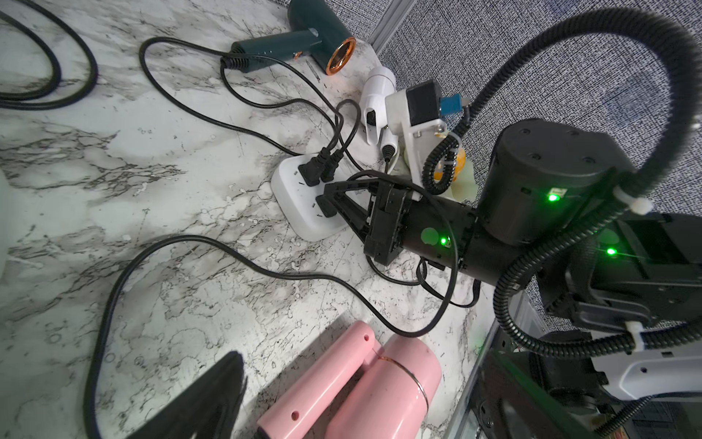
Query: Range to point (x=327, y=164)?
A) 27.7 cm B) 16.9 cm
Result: A) 27.7 cm
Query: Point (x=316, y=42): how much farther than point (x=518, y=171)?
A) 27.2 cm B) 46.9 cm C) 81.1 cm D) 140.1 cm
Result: A) 27.2 cm
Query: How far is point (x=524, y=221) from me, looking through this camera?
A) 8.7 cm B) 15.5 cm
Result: B) 15.5 cm
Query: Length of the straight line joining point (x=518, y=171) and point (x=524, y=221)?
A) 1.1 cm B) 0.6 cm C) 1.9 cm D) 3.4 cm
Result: D) 3.4 cm
